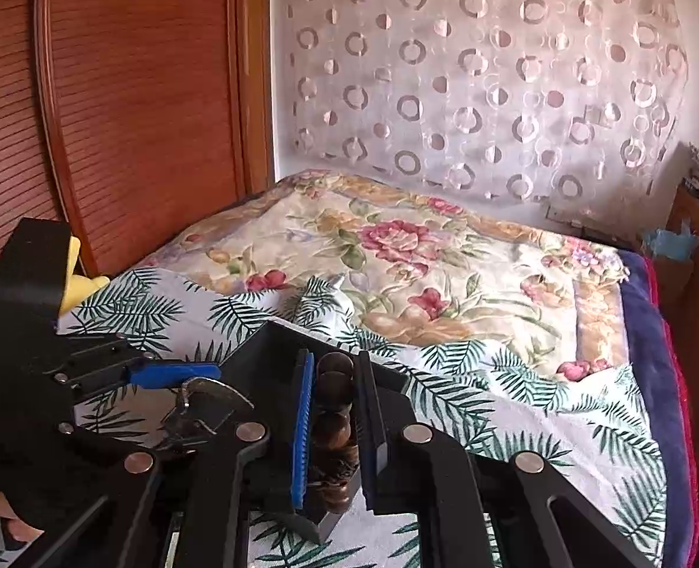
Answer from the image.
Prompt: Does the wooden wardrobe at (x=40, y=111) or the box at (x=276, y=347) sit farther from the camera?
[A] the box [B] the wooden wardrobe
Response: B

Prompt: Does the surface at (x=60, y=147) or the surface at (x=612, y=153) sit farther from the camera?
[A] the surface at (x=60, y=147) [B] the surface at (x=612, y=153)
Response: B

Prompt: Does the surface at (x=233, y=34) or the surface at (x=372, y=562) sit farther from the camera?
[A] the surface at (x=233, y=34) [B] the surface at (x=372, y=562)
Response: A

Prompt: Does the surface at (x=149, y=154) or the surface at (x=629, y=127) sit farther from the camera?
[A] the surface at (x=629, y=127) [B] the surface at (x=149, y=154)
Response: A

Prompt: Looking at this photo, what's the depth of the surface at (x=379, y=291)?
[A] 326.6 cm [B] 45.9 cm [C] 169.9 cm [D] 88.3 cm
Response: D

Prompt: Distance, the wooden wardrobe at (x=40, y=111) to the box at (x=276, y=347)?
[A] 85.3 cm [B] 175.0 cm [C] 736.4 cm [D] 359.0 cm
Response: A

